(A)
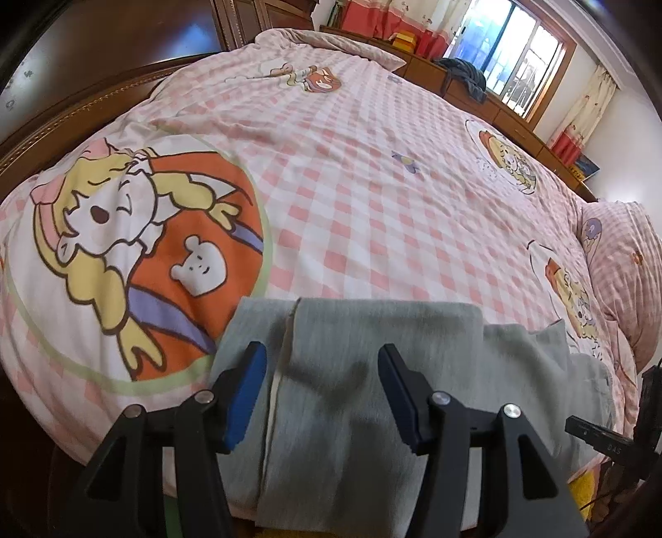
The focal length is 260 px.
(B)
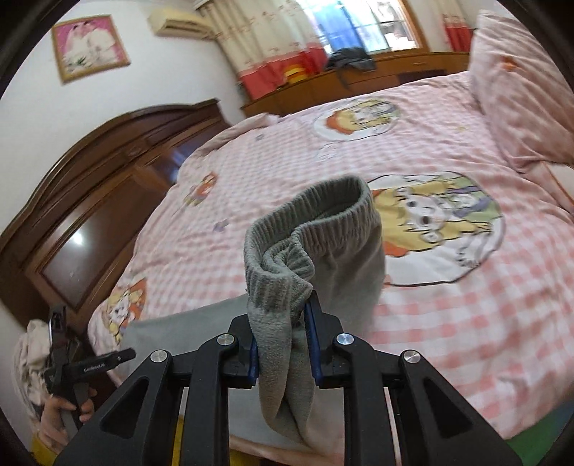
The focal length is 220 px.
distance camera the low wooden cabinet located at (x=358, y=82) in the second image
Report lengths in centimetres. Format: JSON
{"estimate_cm": 164.0}

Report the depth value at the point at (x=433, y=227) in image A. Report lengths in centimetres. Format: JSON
{"estimate_cm": 26.5}

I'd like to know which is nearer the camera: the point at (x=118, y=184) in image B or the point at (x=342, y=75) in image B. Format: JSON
{"estimate": "point at (x=118, y=184) in image B"}

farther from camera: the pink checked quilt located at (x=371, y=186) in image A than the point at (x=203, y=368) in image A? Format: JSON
{"estimate": true}

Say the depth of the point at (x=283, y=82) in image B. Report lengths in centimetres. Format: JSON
{"estimate_cm": 191.2}

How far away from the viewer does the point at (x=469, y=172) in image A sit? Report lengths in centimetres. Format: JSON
{"estimate_cm": 44.7}

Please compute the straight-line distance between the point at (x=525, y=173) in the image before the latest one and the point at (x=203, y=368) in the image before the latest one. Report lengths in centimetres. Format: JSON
{"estimate_cm": 102.7}

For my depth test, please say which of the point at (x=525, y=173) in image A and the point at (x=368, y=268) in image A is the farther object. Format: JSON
{"estimate": "point at (x=525, y=173) in image A"}

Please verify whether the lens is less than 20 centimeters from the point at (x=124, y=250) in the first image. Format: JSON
{"estimate": true}

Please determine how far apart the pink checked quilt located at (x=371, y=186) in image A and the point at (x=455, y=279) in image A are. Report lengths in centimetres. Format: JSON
{"estimate_cm": 14.1}

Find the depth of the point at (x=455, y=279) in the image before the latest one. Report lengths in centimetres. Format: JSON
{"estimate_cm": 22.3}

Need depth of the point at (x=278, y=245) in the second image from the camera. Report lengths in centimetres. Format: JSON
{"estimate_cm": 12.1}

